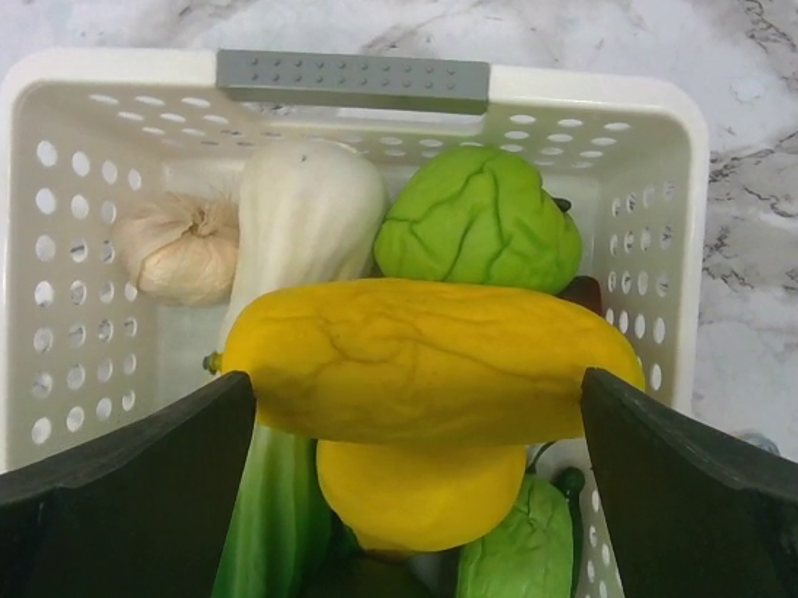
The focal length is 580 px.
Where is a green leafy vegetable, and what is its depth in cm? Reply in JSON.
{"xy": [479, 220], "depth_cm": 17.9}
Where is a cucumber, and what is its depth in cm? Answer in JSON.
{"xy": [515, 584], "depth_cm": 20.3}
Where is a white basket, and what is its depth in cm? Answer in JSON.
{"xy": [115, 73], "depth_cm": 16.6}
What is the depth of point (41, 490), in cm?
7.5
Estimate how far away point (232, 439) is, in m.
0.132
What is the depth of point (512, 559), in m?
0.207
